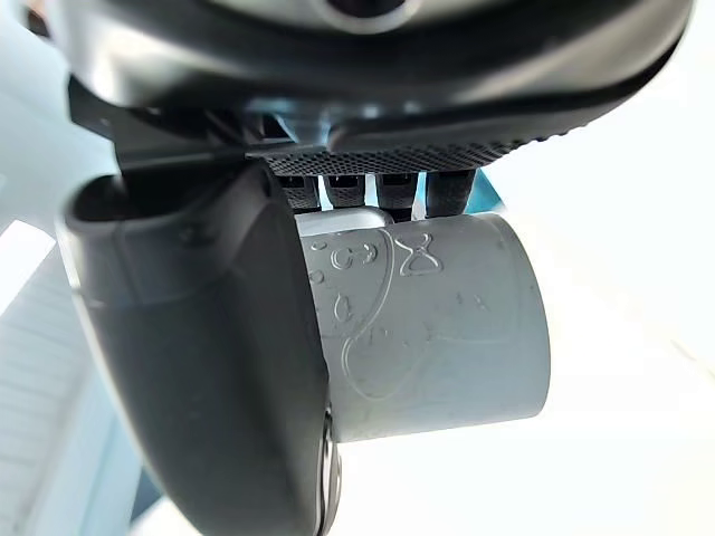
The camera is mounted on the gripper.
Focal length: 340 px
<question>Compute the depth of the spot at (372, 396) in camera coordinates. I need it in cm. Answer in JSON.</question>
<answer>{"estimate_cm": 9.0}</answer>
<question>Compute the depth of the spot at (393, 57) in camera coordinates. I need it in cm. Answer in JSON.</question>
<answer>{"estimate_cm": 4.5}</answer>
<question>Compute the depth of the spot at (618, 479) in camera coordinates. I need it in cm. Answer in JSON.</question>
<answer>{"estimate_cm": 50.0}</answer>
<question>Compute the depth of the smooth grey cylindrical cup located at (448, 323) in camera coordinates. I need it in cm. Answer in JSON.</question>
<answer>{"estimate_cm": 9.0}</answer>
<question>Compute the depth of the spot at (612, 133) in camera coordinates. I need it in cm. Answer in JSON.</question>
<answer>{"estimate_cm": 30.0}</answer>
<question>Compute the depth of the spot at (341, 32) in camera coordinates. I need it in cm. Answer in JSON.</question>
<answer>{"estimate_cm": 4.3}</answer>
